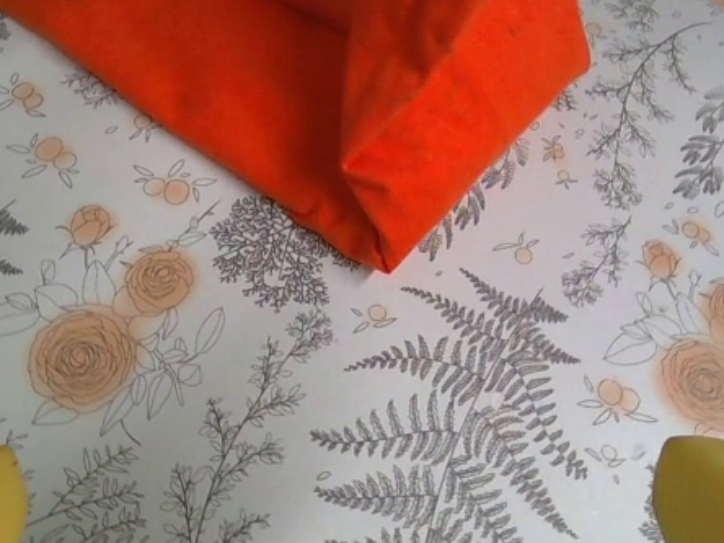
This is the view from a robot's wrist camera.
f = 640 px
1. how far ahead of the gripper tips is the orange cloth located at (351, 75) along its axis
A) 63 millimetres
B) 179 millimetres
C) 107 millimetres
B
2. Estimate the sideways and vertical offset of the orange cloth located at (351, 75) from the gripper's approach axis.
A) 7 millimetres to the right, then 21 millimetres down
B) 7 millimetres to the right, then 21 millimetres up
B
